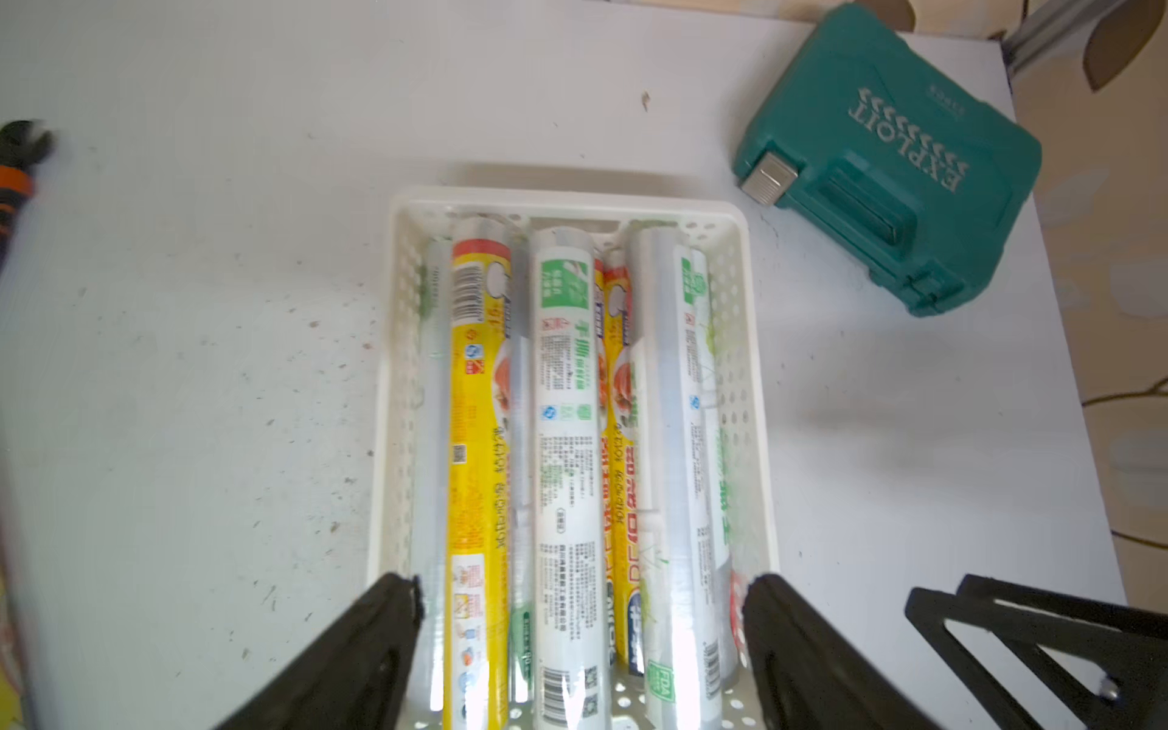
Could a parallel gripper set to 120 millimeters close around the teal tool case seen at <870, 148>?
No
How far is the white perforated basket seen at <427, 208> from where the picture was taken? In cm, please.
Close to 28.2 centimeters.
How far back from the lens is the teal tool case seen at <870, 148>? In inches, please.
14.1 inches.
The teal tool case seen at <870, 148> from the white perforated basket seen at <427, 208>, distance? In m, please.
Best guess: 0.377 meters.
